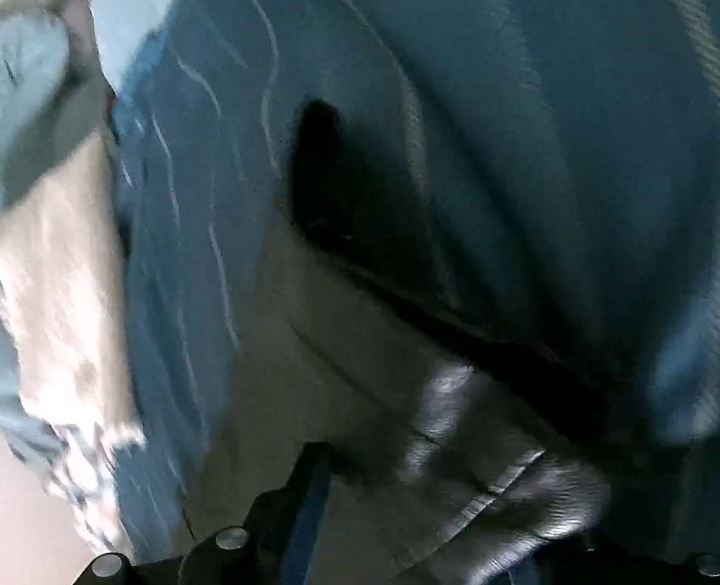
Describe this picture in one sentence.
A black gripper reaches toward a shiny, dark leather-like item lying against blue striped fabric, with cream, patterned and other cloths off to the left.
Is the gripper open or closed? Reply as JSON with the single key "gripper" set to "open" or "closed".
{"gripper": "open"}
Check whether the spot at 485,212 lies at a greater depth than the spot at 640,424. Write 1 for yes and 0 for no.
1
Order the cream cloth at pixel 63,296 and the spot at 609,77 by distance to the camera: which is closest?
The spot at 609,77
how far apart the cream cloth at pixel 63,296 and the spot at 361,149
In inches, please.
Approximately 12.1 in
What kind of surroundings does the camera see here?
It sees a jumble of assorted fabrics and garments close up.
